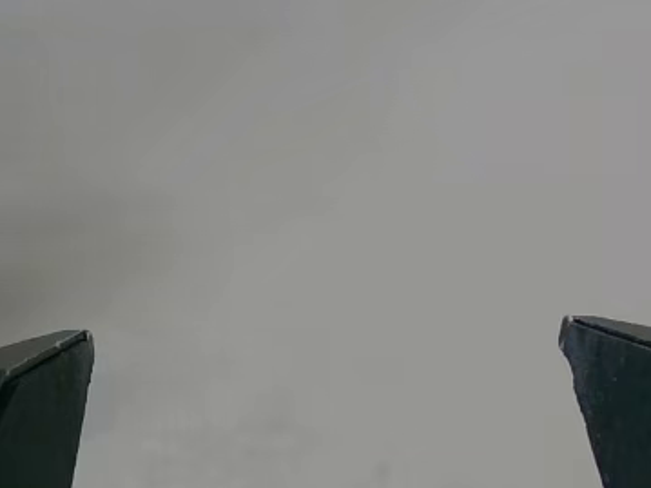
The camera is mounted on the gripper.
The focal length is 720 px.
the depth at pixel (80, 358)? (in metres) Answer in JSON.
Answer:
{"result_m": 0.096}
How far does pixel (628, 340) lie from the point of view of this shot? (in metres) Answer in JSON.
Answer:
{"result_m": 0.093}
What's the camera's distance to pixel (599, 341)? (in metres) Answer in JSON.
Answer:
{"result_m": 0.099}
What's the camera's distance to pixel (330, 438)? (in metres) Answer in JSON.
Answer:
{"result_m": 0.191}
For the log: distance between pixel (75, 365) and pixel (599, 341)? (in metres) Answer in JSON.
Answer:
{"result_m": 0.071}
What's the spatial distance between pixel (231, 429) and pixel (330, 438)? (in metres) Answer in JSON.
Answer:
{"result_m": 0.028}
